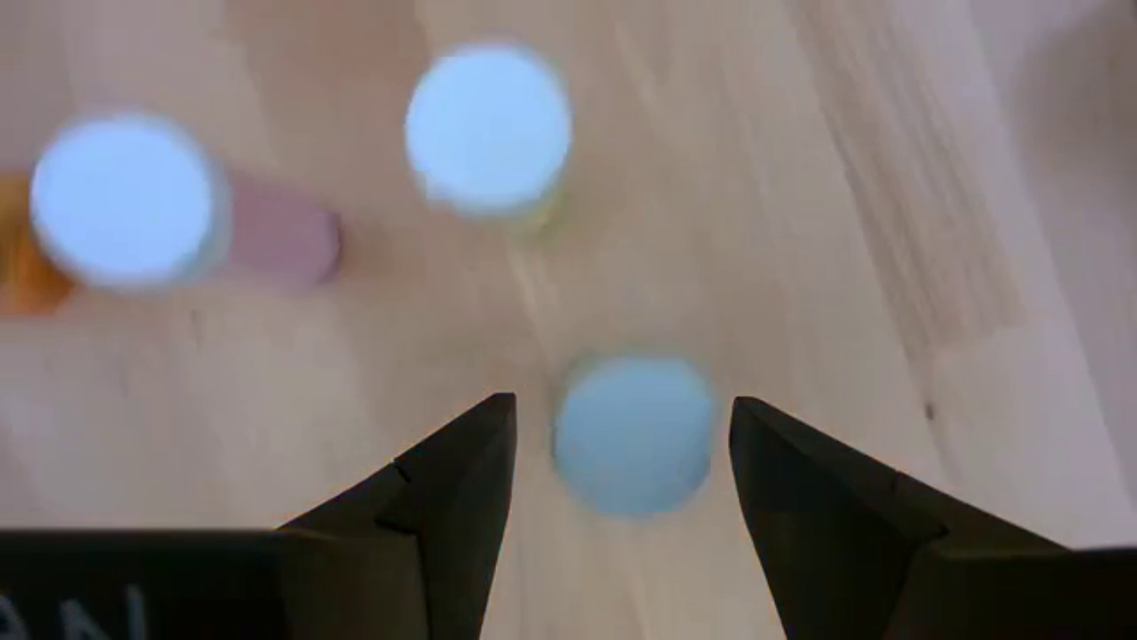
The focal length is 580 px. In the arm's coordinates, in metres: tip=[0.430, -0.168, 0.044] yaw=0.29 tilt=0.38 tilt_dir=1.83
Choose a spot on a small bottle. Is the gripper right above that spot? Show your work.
Small bottle: pixel (38, 287)
Going straight down, the gripper lands at: (626, 426)
Gap right in the picture: about -0.149 m
Gap up in the picture: about 0.031 m
Picture right, in the arm's axes = (cos(yaw), sin(yaw)) = (cos(0.29), sin(0.29)) = (0.958, 0.286)
Picture up, in the arm's axes = (-sin(yaw), cos(yaw)) = (-0.286, 0.958)
Move = gap right * picture right + gap up * picture up = -0.149 * (0.958, 0.286) + 0.031 * (-0.286, 0.958) = (-0.152, -0.013) m
Target = tip + move = (0.430, -0.168) + (-0.152, -0.013) = (0.278, -0.181) m
Length of the move = sqrt((-0.152)^2 + (-0.013)^2) = 0.153 m
Lined up (within 0.02 m)? 0.153 >= 0.02, so no
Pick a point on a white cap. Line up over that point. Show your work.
White cap: pixel (491, 112)
Going straight down, the gripper lands at: (626, 426)
Gap right in the picture: about -0.024 m
Gap up in the picture: about 0.053 m
Picture right, in the arm's axes = (cos(yaw), sin(yaw)) = (cos(0.29), sin(0.29)) = (0.958, 0.286)
Picture up, in the arm's axes = (-sin(yaw), cos(yaw)) = (-0.286, 0.958)
Move = gap right * picture right + gap up * picture up = -0.024 * (0.958, 0.286) + 0.053 * (-0.286, 0.958) = (-0.038, 0.044) m
Target = tip + move = (0.430, -0.168) + (-0.038, 0.044) = (0.392, -0.124) m
Length of the move = sqrt((-0.038)^2 + 0.044^2) = 0.058 m
Lined up to begin with (within 0.02 m)? 0.058 >= 0.02, so no
